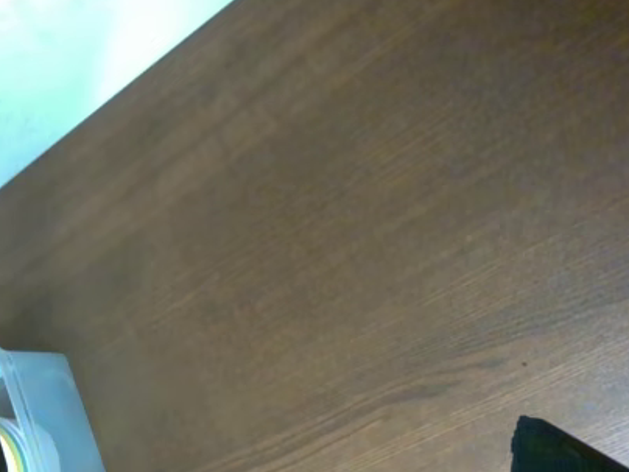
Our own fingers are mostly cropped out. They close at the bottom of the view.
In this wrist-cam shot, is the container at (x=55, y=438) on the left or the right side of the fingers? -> Left.
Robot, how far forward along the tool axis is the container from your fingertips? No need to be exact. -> Roughly 11 in.
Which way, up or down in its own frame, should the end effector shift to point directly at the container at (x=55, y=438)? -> Down.
